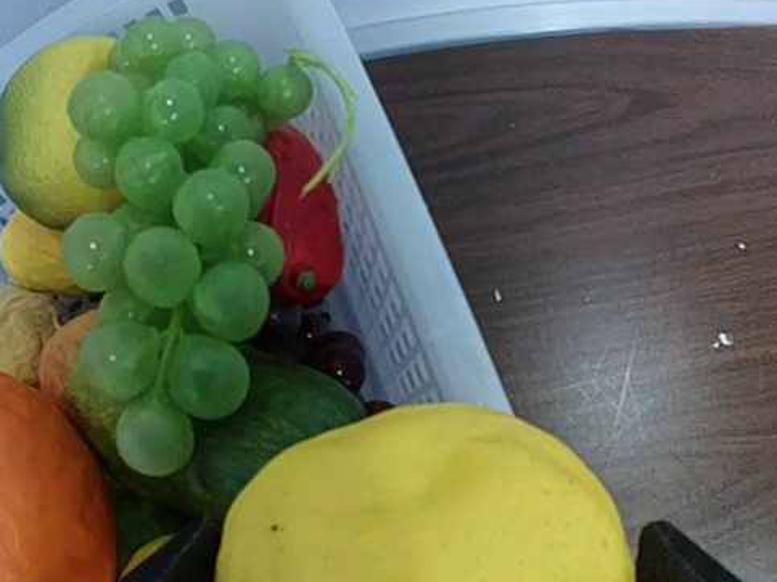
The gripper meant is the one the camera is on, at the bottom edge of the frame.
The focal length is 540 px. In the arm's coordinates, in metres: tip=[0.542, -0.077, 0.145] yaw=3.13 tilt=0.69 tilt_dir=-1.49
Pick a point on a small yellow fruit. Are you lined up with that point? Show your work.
Small yellow fruit: pixel (28, 245)
Where the gripper would land, going straight down: (431, 557)
Error right in the picture ≈ -0.184 m
Error up in the picture ≈ 0.090 m
Picture right, in the arm's axes = (cos(yaw), sin(yaw)) = (cos(3.13), sin(3.13)) = (-1.000, 0.012)
Picture up, in the arm's axes = (-sin(yaw), cos(yaw)) = (-0.012, -1.000)
Move = error right × picture right + error up × picture up = -0.184 × (-1.000, 0.012) + 0.090 × (-0.012, -1.000) = (0.183, -0.092) m
Target = tip + move = (0.542, -0.077) + (0.183, -0.092) = (0.725, -0.169) m
Distance to move = √(0.183² + (-0.092)²) = 0.205 m
Lined up (within 0.02 m)? 0.205 ≥ 0.02, so no
